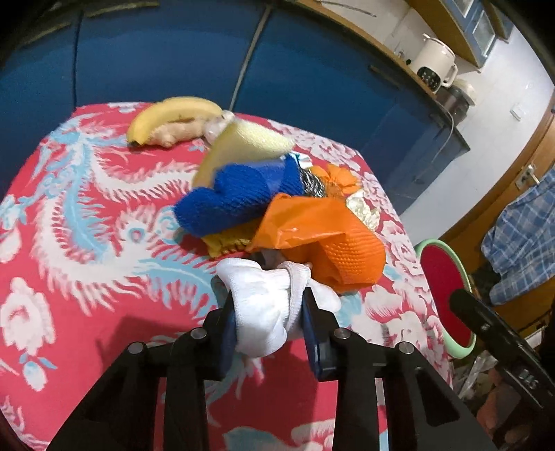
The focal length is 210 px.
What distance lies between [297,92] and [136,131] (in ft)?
1.33

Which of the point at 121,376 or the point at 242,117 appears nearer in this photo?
the point at 121,376

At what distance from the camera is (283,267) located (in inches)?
4.78

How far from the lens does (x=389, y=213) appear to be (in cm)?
30.0

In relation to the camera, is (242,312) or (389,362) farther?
(242,312)

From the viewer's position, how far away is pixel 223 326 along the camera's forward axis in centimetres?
8.2

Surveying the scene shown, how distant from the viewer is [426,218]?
1.11 meters

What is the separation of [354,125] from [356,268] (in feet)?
1.94

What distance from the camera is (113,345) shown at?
9.4 cm

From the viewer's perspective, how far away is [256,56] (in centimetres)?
33.0

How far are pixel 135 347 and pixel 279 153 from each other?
0.14 meters

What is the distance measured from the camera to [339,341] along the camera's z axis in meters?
0.07

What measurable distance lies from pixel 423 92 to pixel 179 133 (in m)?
0.76

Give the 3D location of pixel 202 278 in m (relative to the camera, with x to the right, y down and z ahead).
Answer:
(-0.050, 0.029, 0.145)

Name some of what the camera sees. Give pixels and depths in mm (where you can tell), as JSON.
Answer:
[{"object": "yellow sponge", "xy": [243, 146], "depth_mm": 130}, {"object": "white sock", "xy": [264, 305], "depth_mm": 97}, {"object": "red flowered tablecloth", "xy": [87, 250]}, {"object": "banana", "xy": [173, 113], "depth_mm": 221}, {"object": "wooden door", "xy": [517, 173]}, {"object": "orange ribbed bag", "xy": [326, 239], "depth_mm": 121}]

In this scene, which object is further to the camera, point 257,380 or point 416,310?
point 416,310

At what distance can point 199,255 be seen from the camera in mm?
154

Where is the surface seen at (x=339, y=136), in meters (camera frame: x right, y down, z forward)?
(0.208, -0.312, 0.591)
